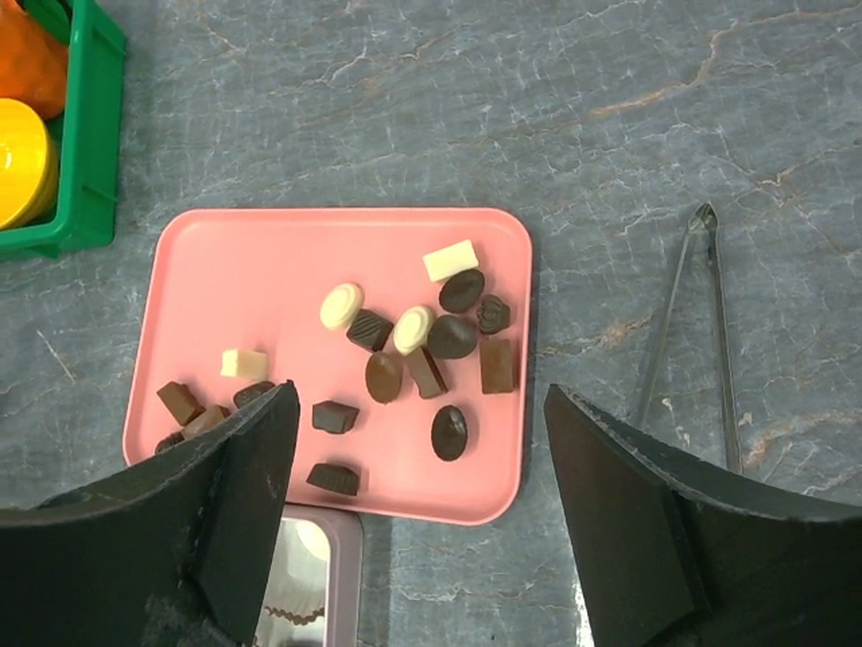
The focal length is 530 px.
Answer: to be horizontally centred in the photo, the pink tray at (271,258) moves right.
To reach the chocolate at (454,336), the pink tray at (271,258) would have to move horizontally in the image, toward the right.
